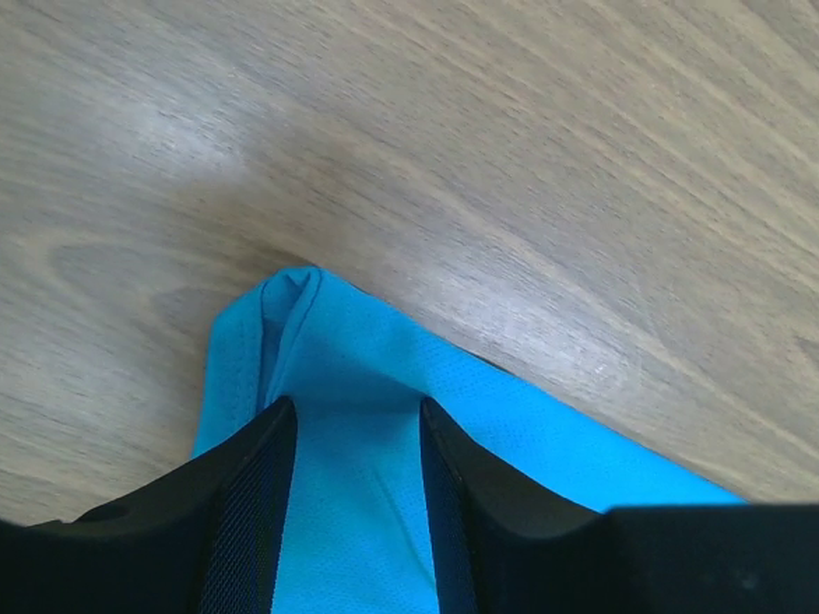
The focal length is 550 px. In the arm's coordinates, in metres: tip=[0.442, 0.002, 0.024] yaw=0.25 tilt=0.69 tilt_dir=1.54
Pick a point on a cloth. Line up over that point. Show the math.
Cloth: pixel (306, 336)
Spot straight below the gripper: (350, 406)
Gap right in the image ~ -0.012 m
Gap up in the image ~ 0.022 m
Image right, in the arm's axes = (cos(yaw), sin(yaw)) = (cos(0.25), sin(0.25)) = (0.969, 0.247)
Image up, in the arm's axes = (-sin(yaw), cos(yaw)) = (-0.247, 0.969)
Move = gap right * image right + gap up * image up = -0.012 * (0.969, 0.247) + 0.022 * (-0.247, 0.969) = (-0.017, 0.018) m
Target = tip + move = (0.442, 0.002) + (-0.017, 0.018) = (0.425, 0.020) m
Distance to move = sqrt((-0.017)**2 + 0.018**2) = 0.025 m
Lined up before moving (within 0.02 m)? 0.025 >= 0.02, so no
